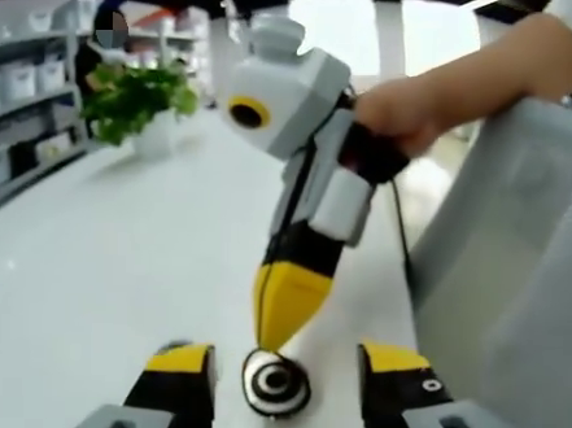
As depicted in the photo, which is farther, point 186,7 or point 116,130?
point 186,7

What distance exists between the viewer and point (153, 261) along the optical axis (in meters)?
0.293

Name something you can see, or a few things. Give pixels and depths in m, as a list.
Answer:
- small round metal wheel (275, 381): 0.144 m

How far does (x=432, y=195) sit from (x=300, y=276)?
2305 millimetres

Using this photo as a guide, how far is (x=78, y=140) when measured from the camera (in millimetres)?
2109

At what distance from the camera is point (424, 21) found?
11.773 feet

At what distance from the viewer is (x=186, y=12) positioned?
3.240 m

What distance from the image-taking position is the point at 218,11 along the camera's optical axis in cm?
397.9

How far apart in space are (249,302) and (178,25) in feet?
14.346

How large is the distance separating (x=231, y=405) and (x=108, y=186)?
1.983 ft

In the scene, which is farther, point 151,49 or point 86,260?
point 151,49

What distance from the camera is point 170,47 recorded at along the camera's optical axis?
121.48 inches

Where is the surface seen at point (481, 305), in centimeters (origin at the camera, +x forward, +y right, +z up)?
(16.1, 14.8, -6.8)

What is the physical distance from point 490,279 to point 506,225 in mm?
43

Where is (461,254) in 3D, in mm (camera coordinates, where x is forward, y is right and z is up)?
(204, 152, -35)

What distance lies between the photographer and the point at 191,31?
11.150ft

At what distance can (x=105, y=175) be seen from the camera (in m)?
0.655

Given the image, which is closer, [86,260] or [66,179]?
[86,260]
